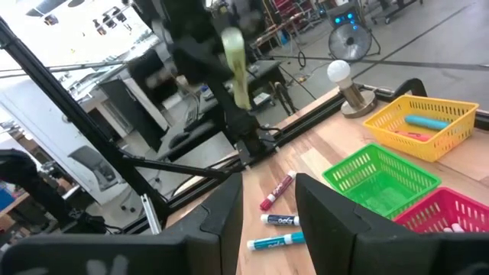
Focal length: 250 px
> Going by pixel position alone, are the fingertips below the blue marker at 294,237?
No.
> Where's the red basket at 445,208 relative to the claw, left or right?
Right.
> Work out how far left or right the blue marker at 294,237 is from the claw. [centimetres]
7.5 centimetres right.
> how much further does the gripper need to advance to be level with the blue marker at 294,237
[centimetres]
24.8 centimetres.
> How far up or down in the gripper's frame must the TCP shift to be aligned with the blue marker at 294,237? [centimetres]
25.9 centimetres down.
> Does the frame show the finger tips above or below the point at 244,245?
Above.
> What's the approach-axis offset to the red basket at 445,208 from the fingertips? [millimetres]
168 millimetres.
